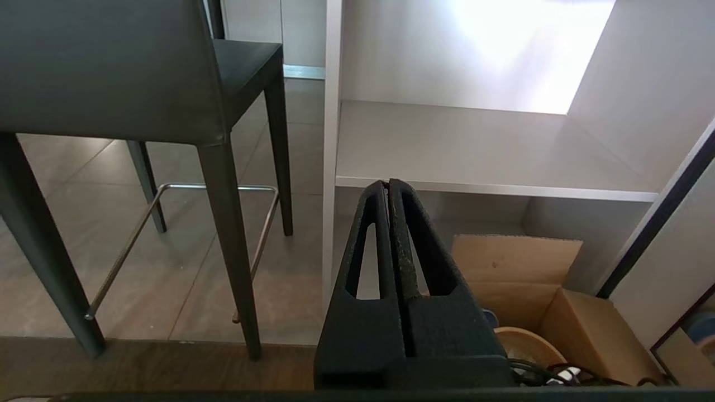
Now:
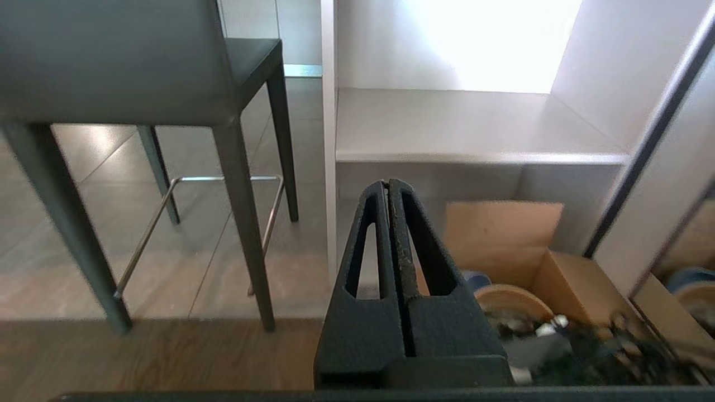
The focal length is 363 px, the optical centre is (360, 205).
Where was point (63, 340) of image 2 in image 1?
[27, 362]
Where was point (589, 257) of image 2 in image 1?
[604, 297]
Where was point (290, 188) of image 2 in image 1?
[285, 201]
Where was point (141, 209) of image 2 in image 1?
[126, 215]
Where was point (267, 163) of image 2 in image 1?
[262, 170]
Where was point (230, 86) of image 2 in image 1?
[219, 100]
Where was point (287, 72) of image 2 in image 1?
[288, 75]
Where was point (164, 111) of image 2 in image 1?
[144, 125]
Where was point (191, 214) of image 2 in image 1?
[179, 222]
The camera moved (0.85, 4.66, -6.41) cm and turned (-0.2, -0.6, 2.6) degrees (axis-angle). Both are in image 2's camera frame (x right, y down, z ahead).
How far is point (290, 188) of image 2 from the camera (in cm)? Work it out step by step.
Same point in image 1: (285, 201)
Lens distortion: small
With the camera's turn undone = (285, 201) rotated by (0.2, 0.6, -2.6) degrees = (289, 203)
Shift in y = 203 − 188 = 15 px
Pixels from centre = 203 − 205 = -2 px
Depth = (focal length × move down − pixels from centre × move ahead) ÷ shift = (363 × 4.66 − (-2) × (-6.41)) ÷ 15 = (1691.58 − 12.82) ÷ 15 = 1678.76 ÷ 15 = 111.9 cm
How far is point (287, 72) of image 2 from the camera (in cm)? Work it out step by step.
Same point in image 1: (288, 75)
Lens distortion: small
With the camera's turn undone = (288, 75) rotated by (0.2, 0.6, -2.6) degrees = (286, 77)
Shift in y = 77 − 72 = 5 px, too small to triangulate
Depth ≈ 232.1 cm
